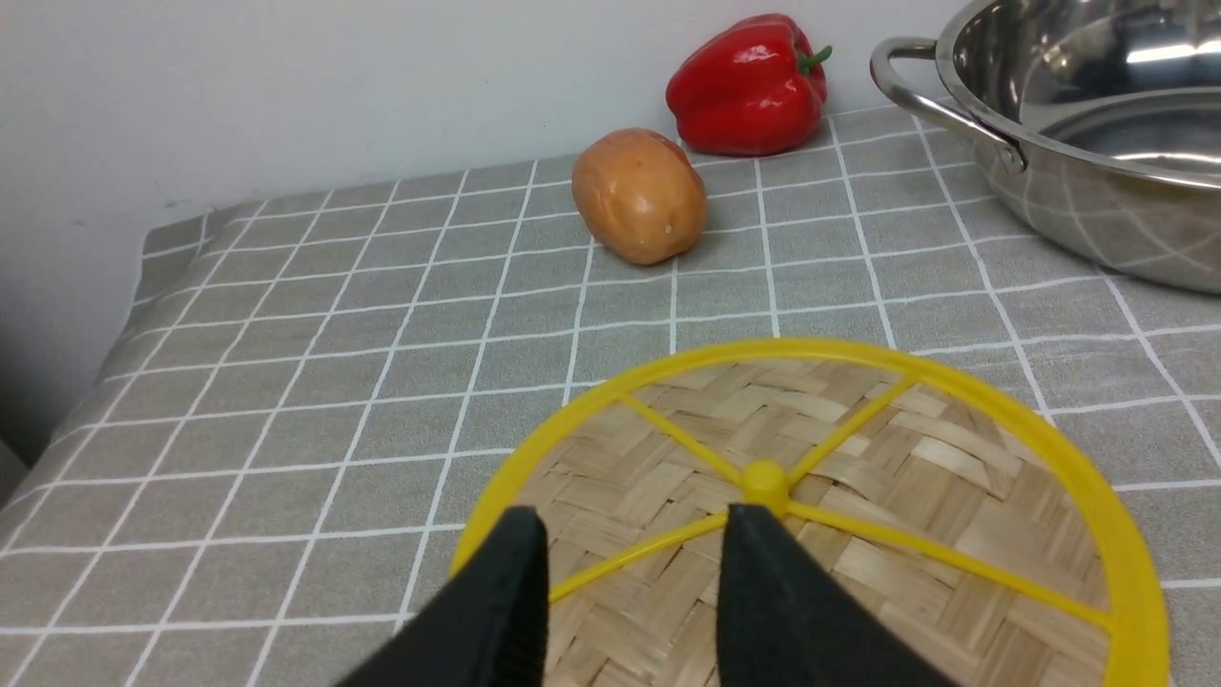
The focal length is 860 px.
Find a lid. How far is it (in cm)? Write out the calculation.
Pixel: (858, 496)
Edges: (471, 512), (1128, 512)
Size in pixels = 1128 − 471 = 657 px
True size ≈ 21.8 cm
Distance = focal length × true size ÷ size in pixels = 860 × 21.8 ÷ 657 = 28.5 cm
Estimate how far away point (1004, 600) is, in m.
0.25
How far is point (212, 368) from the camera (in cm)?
42.7
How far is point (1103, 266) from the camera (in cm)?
37.3
